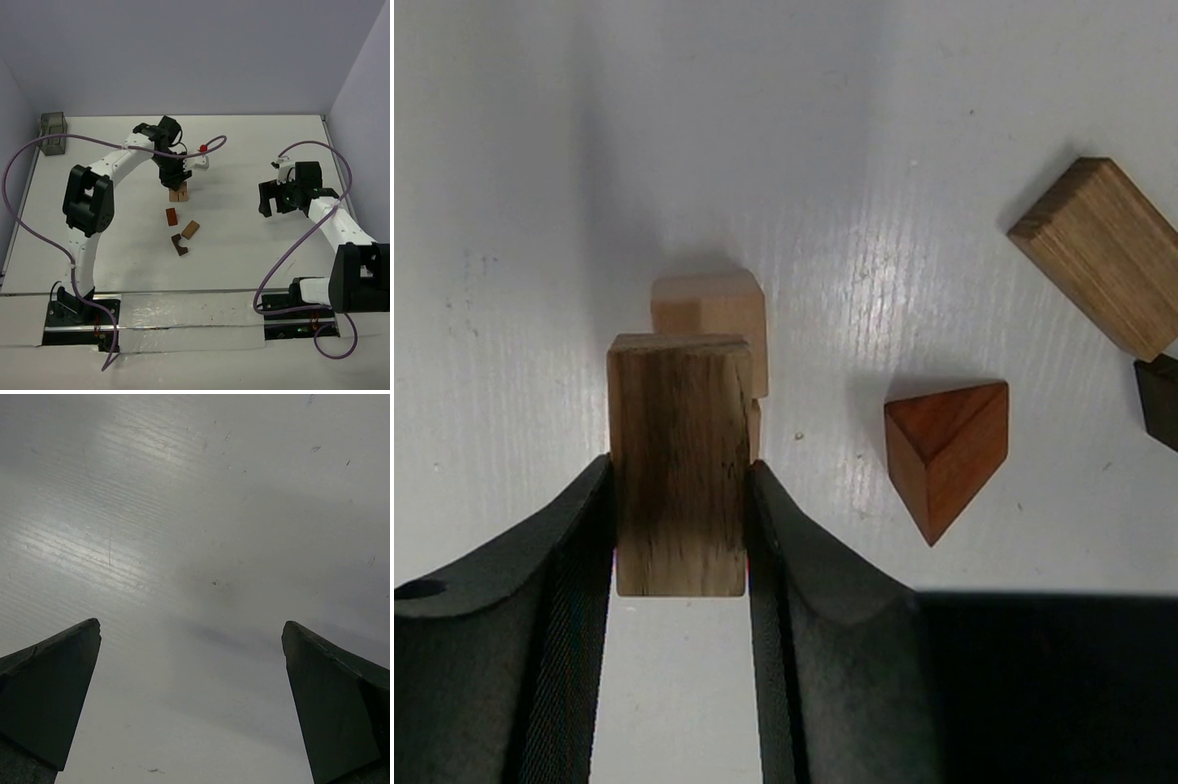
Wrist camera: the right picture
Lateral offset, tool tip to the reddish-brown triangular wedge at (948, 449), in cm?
Right 7.4 cm
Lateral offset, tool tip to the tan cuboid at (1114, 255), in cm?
Right 12.1 cm
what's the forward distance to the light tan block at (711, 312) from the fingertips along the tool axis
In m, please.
About 0.038 m
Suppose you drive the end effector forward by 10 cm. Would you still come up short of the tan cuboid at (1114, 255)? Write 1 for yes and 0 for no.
0
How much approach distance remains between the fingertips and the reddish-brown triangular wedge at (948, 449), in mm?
About 24 mm
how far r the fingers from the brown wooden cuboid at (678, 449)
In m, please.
About 0.019 m
